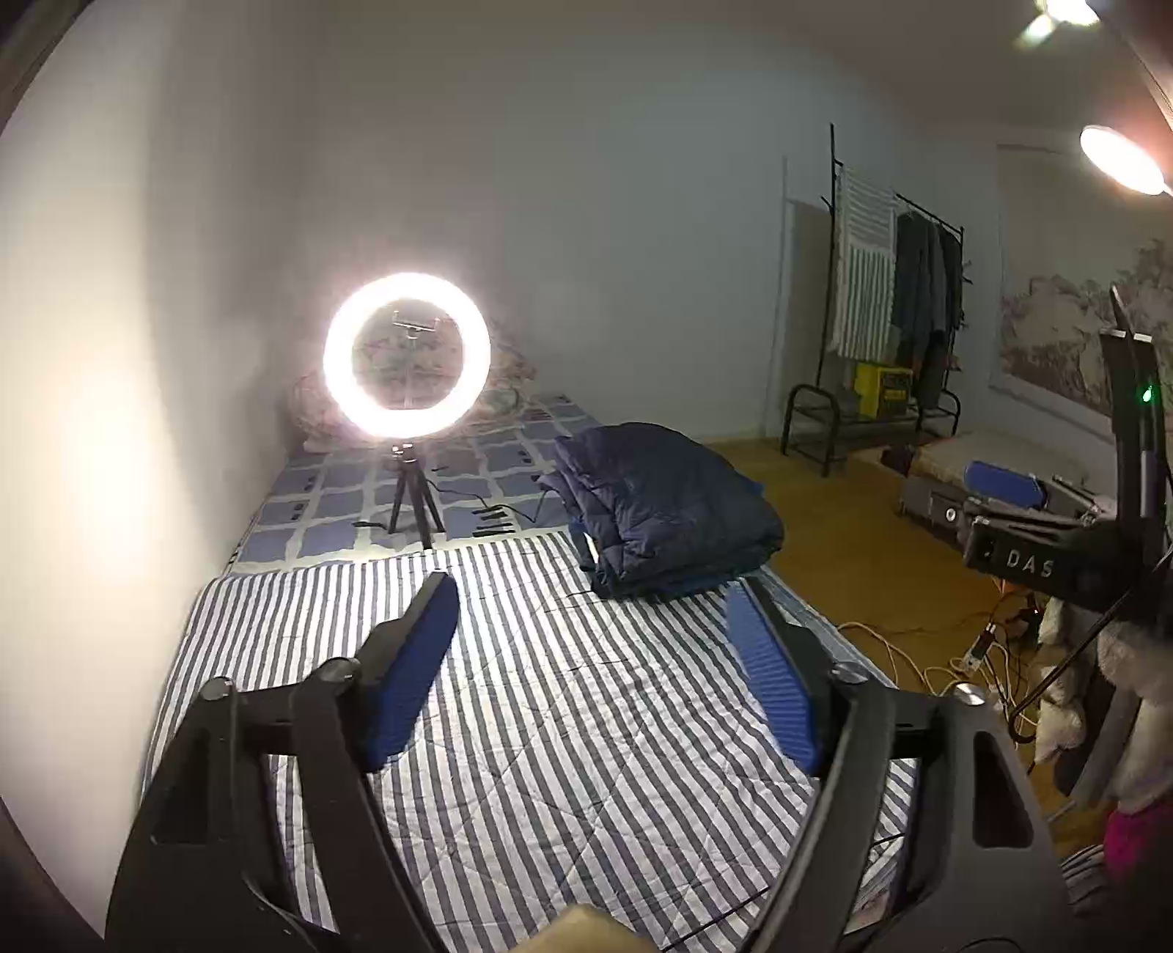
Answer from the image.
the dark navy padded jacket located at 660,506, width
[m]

0.288

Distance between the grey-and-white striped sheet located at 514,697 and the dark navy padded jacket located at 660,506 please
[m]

0.318

